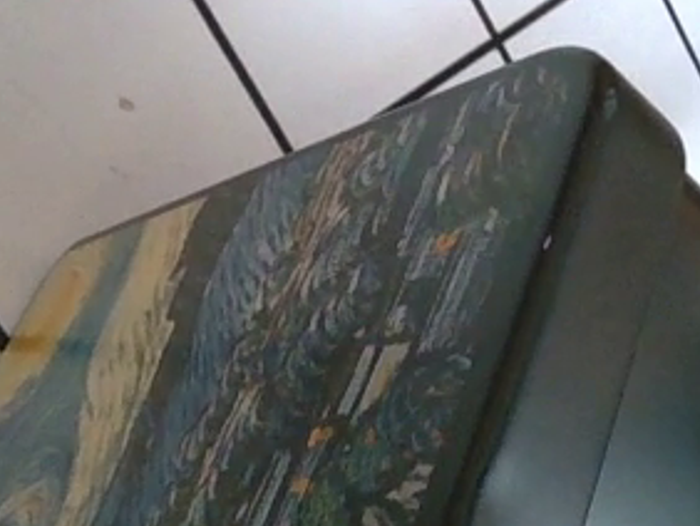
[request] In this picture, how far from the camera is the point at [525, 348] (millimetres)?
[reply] 91 mm
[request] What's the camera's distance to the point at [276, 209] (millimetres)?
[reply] 154 mm
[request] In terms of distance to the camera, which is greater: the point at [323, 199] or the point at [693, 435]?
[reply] the point at [323, 199]
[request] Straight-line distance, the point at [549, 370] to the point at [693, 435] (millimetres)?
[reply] 26 mm
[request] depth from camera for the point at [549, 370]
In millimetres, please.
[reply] 92 mm
